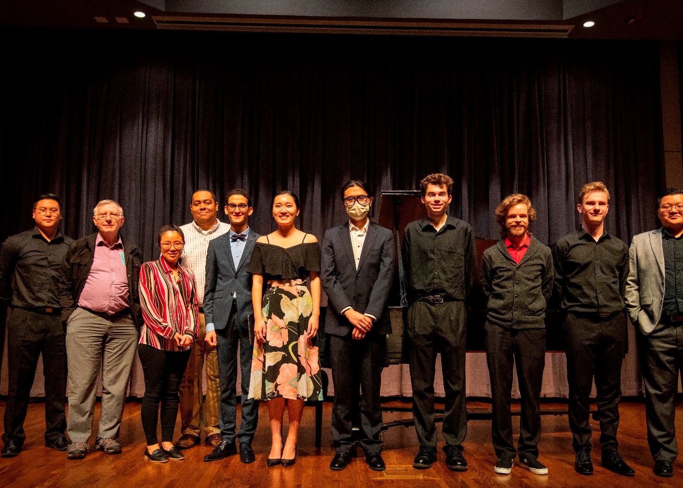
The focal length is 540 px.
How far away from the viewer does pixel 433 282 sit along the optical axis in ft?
10.2

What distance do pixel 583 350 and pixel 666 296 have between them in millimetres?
567

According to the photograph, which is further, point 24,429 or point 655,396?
point 24,429

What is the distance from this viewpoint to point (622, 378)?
19.5 ft

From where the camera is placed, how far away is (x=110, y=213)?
11.8 feet

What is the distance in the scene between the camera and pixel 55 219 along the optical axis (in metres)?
3.88

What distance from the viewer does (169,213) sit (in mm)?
6204

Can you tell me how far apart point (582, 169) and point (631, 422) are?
298 centimetres

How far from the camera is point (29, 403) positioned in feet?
19.2

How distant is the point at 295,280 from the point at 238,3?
3.66m

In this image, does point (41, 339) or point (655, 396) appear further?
point (41, 339)

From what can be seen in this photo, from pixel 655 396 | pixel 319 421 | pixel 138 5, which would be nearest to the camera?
pixel 655 396

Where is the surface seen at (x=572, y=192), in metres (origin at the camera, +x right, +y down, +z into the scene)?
(2.70, -0.60, 6.25)

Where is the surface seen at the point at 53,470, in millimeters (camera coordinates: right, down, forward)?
(-1636, 1286, 3108)

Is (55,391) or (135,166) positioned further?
(135,166)

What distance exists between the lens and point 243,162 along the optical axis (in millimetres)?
6332

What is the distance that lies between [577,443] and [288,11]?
4750 mm

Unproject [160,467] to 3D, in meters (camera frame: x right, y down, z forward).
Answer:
(-1.06, 1.31, 3.18)

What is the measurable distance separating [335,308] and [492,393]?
1.03 m

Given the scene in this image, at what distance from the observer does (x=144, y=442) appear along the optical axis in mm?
3865

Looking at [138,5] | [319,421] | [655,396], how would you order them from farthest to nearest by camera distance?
[138,5], [319,421], [655,396]

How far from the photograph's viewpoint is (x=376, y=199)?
20.9 feet

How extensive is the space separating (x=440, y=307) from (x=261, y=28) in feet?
14.0
